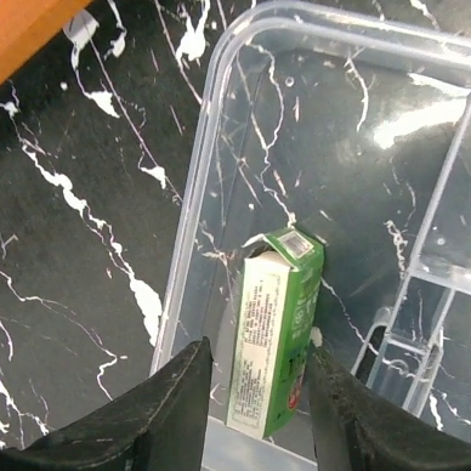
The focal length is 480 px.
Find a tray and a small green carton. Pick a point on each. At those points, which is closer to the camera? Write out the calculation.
Tray: pixel (202, 182), depth ~ 17.2 cm
Small green carton: pixel (273, 332), depth ~ 14.0 cm
Comparison: 14.0 < 17.2
Answer: small green carton
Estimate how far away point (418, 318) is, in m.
0.158
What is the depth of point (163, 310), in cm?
19.1
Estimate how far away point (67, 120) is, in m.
0.183
